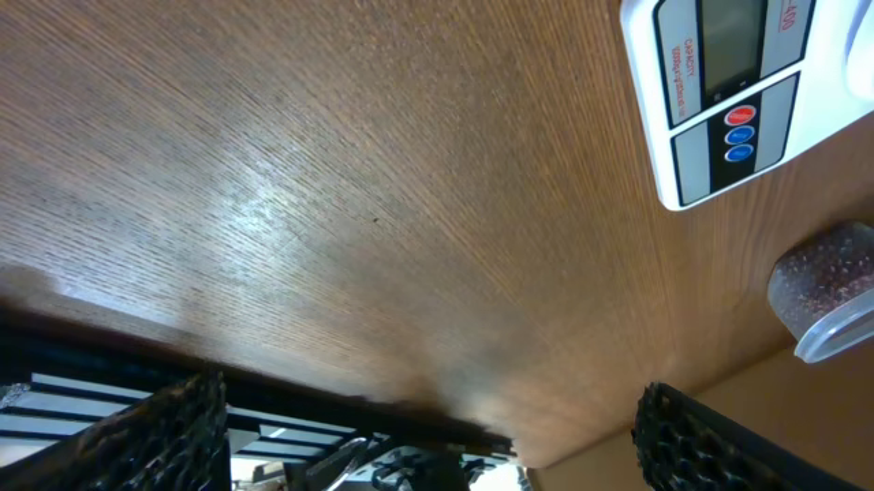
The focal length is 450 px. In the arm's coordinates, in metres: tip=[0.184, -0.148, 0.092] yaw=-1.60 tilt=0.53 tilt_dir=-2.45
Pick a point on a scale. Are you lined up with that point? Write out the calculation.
Scale: at (754, 67)
Going straight down, the gripper lands at: (331, 132)
Error right in the image ≈ 0.172 m
Error up in the image ≈ 0.008 m
Image right, in the arm's axes = (cos(yaw), sin(yaw)) = (cos(-1.60), sin(-1.60)) = (-0.029, -1.000)
Image up, in the arm's axes = (-sin(yaw), cos(yaw)) = (1.000, -0.029)
Move = error right * image right + error up * image up = 0.172 * (-0.029, -1.000) + 0.008 * (1.000, -0.029) = (0.003, -0.172) m
New position = tip + move = (0.184, -0.148) + (0.003, -0.172) = (0.187, -0.320) m
Distance to move = sqrt(0.003^2 + (-0.172)^2) = 0.172 m
Lined up (within 0.02 m)? 0.172 >= 0.02, so no
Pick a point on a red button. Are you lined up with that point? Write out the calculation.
Red button: at (742, 115)
Going straight down, the gripper lands at: (331, 132)
Error right in the image ≈ 0.184 m
Error up in the image ≈ -0.018 m (measured in the arm's xy plane; from this camera angle, the point appears above the landing spot)
Image right, in the arm's axes = (cos(yaw), sin(yaw)) = (cos(-1.60), sin(-1.60)) = (-0.029, -1.000)
Image up, in the arm's axes = (-sin(yaw), cos(yaw)) = (1.000, -0.029)
Move = error right * image right + error up * image up = 0.184 * (-0.029, -1.000) + (-0.018) * (1.000, -0.029) = (-0.023, -0.183) m
New position = tip + move = (0.184, -0.148) + (-0.023, -0.183) = (0.161, -0.331) m
Distance to move = sqrt((-0.023)^2 + (-0.183)^2) = 0.184 m
Lined up (within 0.02 m)? 0.184 >= 0.02, so no
